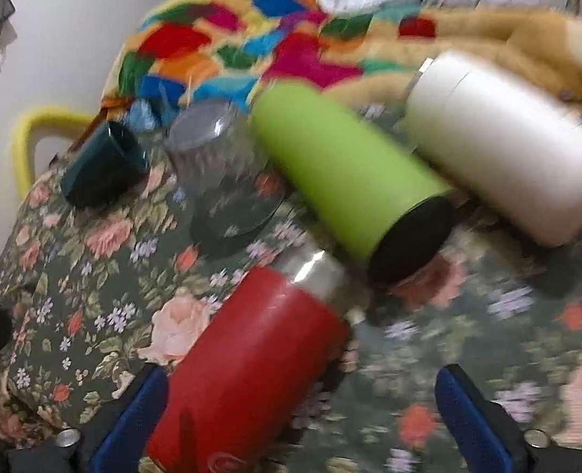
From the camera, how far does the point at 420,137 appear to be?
0.208m

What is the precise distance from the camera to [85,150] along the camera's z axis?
0.280 metres

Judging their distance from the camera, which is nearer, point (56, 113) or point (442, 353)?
point (442, 353)

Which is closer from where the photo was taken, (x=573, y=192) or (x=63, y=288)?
(x=573, y=192)

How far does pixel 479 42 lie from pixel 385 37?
0.652 feet

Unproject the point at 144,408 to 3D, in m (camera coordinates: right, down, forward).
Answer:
(-0.047, 0.053, 0.087)

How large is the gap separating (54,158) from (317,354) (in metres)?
1.499

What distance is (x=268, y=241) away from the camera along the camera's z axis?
235 millimetres

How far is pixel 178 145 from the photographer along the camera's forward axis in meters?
0.193

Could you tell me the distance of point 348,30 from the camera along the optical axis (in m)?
0.616

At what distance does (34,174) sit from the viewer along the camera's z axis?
1.052 metres

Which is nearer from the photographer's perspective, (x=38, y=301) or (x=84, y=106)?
(x=38, y=301)

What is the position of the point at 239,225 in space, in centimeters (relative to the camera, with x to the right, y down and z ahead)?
(-3.7, -0.8, 24.1)

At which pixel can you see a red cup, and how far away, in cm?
(250, 373), 13.4 cm

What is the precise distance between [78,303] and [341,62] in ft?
1.821

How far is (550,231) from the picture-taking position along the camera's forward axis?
0.152 m

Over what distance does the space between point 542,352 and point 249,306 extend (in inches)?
6.69

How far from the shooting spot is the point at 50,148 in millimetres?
1126
